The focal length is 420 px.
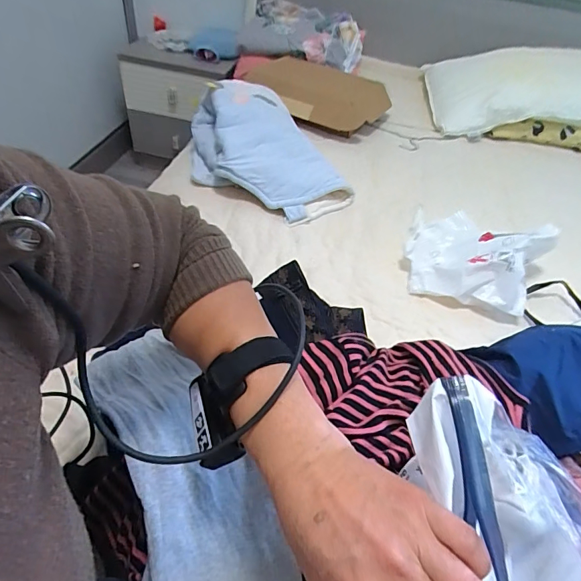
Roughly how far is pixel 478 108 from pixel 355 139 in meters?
0.432

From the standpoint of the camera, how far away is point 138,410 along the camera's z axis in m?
0.415

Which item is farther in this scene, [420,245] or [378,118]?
[378,118]

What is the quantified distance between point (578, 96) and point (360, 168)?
2.409 feet

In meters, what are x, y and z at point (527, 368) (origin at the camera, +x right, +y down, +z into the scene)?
(0.294, 0.097, 0.521)

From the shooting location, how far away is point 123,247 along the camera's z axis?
26.3 centimetres

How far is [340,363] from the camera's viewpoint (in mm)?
512

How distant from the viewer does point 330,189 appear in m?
1.005

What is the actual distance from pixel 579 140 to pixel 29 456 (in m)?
1.633

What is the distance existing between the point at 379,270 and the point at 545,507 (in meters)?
0.610

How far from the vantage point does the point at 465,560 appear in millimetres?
225

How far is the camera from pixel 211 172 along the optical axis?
40.81 inches

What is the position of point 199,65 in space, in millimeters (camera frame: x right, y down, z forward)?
(-431, -1071, 1998)

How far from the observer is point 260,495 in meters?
0.396

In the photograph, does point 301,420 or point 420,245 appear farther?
point 420,245

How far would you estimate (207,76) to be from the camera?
1.720m

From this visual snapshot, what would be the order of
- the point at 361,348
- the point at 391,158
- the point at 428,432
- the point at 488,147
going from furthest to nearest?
the point at 488,147 → the point at 391,158 → the point at 361,348 → the point at 428,432

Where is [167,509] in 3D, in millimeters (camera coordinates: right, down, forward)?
(-106, 189, 364)

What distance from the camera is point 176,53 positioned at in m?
2.139

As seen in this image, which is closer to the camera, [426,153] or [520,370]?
[520,370]

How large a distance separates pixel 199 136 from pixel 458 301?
2.633 ft

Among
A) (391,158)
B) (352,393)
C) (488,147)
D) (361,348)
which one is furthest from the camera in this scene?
(488,147)

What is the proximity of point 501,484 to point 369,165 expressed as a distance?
3.264ft
